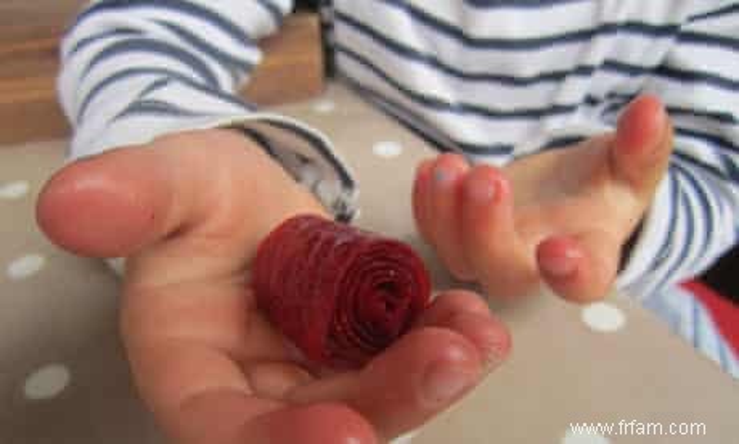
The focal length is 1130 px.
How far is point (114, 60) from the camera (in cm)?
30.6
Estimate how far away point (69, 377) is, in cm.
23.5
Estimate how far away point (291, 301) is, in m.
0.219
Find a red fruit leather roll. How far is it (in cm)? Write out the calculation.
Location: (338, 288)
Edge pixels: (253, 264), (420, 312)
Span in the image = √((420 - 253)² + (312 - 264)²) = 174 px
Actual span ≈ 3.3 cm
Depth = focal length · actual span / span in the image = 1130 · 3.3 / 174 = 21.4 cm
